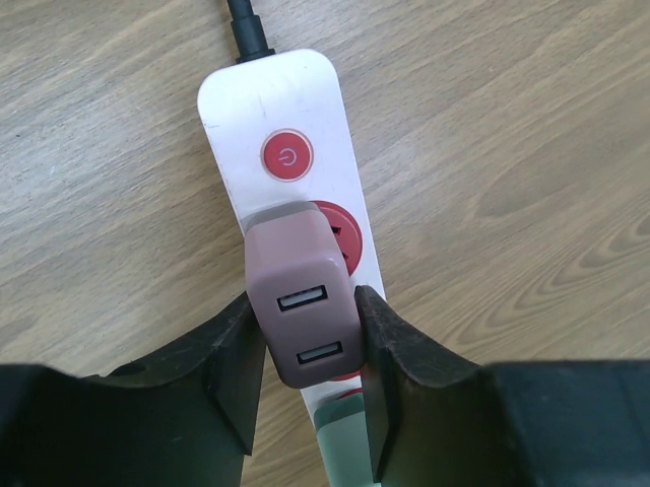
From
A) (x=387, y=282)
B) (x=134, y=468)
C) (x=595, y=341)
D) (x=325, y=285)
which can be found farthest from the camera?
(x=595, y=341)

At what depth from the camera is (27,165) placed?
0.453 ft

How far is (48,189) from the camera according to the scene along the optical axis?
5.60 inches

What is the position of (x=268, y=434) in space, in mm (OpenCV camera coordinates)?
(-32, 99, 211)

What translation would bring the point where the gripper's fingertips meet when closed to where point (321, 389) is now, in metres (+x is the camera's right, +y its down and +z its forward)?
(0.003, 0.043, 0.017)

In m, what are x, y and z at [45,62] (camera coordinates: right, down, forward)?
(-0.093, -0.062, 0.129)

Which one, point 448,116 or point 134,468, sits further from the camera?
point 448,116

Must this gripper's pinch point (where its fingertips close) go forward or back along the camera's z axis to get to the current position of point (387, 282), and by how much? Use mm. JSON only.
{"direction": "forward", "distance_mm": 49}

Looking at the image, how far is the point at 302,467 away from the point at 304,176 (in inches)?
7.00

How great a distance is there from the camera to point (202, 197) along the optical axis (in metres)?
0.159

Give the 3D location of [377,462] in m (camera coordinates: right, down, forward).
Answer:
(0.011, 0.049, 0.092)

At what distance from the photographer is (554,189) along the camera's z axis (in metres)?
0.207

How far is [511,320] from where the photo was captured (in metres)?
0.232

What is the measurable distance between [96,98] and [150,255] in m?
0.060

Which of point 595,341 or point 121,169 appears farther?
point 595,341

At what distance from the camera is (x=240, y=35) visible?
5.31 inches

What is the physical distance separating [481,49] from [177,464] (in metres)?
0.184

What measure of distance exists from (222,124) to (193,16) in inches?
1.87

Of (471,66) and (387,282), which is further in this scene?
(387,282)

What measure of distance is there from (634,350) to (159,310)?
310 mm

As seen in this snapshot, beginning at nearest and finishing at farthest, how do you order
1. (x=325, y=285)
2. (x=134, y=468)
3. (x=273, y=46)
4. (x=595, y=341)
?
(x=134, y=468)
(x=325, y=285)
(x=273, y=46)
(x=595, y=341)

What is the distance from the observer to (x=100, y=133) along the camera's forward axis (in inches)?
5.54

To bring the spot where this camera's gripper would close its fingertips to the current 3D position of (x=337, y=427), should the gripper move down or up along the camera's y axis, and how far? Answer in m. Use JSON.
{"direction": "down", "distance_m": 0.055}

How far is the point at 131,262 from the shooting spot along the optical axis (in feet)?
0.524

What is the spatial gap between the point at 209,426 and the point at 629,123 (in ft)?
0.798

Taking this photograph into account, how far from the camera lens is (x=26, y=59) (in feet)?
0.419

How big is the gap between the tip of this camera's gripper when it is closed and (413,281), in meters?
0.072
